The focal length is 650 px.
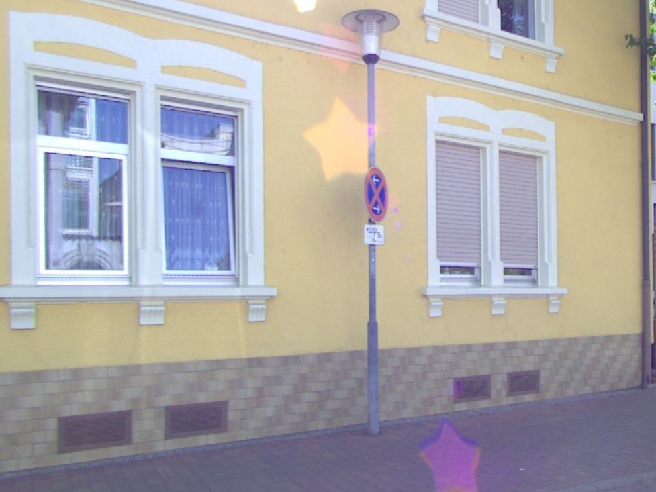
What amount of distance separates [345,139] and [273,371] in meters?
2.66

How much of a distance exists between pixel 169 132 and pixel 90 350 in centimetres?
234

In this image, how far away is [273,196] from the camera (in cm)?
725

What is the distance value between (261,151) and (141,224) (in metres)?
1.45

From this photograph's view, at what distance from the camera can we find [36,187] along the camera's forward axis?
6421 millimetres

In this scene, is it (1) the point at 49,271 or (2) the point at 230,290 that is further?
(2) the point at 230,290

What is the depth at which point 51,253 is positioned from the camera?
6.72m

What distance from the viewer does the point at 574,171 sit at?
944 cm

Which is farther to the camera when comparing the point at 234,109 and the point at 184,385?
the point at 234,109

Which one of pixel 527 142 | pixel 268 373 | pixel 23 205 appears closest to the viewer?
pixel 23 205

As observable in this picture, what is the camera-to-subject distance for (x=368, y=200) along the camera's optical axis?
23.1 feet

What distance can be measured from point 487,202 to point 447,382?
2.39 meters

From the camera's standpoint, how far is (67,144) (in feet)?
22.7

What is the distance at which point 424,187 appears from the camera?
8.15m

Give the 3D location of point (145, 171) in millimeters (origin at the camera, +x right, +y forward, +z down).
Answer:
(-1708, 6623, -679)

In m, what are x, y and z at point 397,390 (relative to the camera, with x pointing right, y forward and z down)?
(0.84, 7.76, 1.67)

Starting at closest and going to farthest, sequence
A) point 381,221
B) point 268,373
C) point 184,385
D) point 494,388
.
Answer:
point 184,385 < point 268,373 < point 381,221 < point 494,388

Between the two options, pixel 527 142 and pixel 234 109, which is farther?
pixel 527 142

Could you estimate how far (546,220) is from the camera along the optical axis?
29.9 feet

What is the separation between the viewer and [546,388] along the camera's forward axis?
8812mm

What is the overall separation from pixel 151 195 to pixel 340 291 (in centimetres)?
224

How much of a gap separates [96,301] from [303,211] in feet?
7.49

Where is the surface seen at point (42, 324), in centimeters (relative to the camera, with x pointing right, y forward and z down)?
(-248, 615, 68)
